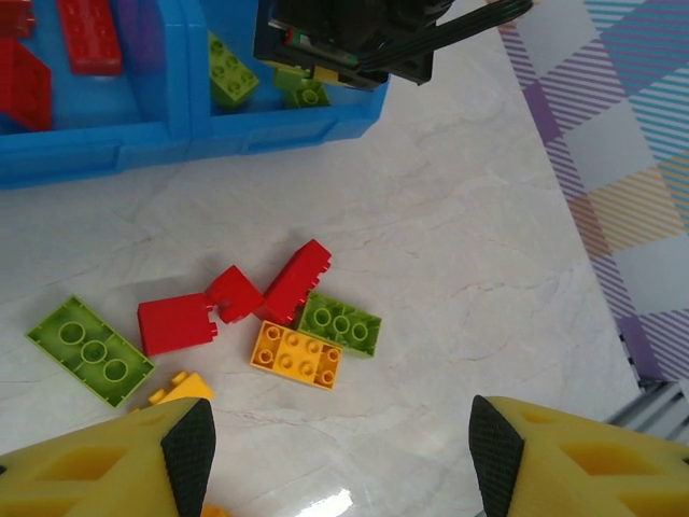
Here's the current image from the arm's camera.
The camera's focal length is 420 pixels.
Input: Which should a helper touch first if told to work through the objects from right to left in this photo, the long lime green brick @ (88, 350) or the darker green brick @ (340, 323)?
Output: The darker green brick.
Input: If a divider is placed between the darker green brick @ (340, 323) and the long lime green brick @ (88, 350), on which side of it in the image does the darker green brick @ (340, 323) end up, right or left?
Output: Right.
